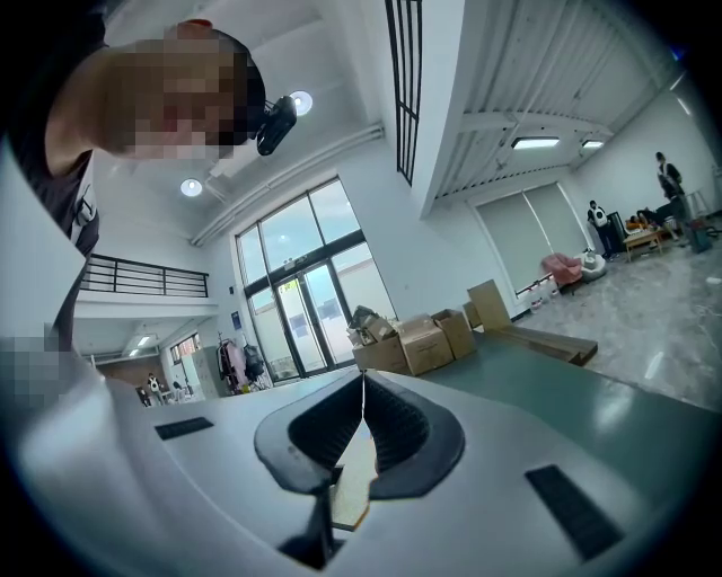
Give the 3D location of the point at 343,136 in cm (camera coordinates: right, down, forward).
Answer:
(-45.6, -373.4, 338.6)

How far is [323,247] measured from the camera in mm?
3768

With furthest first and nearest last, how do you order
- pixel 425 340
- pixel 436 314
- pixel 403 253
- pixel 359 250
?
pixel 359 250
pixel 403 253
pixel 436 314
pixel 425 340

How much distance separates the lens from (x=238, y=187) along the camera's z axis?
3915 mm

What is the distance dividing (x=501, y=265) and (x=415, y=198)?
211.7 cm

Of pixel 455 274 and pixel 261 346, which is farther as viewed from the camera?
pixel 261 346

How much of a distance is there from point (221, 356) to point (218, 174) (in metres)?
4.291

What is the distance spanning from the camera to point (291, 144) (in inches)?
139.15

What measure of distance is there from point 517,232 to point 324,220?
439.0cm

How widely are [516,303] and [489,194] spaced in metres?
2.418

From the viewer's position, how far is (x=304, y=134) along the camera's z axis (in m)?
3.395

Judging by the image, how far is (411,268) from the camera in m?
3.159

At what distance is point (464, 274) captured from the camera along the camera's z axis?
2951mm

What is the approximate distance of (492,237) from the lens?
294.0cm

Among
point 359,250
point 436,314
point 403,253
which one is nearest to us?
point 436,314

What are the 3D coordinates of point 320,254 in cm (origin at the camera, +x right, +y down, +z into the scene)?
(-93.2, -76.2, 376.9)

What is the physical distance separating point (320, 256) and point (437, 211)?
2674 millimetres

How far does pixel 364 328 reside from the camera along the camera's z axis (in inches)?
110.08

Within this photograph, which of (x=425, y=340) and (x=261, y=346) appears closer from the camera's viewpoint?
(x=425, y=340)

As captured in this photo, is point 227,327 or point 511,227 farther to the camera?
point 227,327

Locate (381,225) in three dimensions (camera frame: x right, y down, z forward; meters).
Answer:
(0.405, -1.256, 3.333)

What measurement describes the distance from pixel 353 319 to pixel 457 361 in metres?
1.771

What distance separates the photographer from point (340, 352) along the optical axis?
139.91 inches
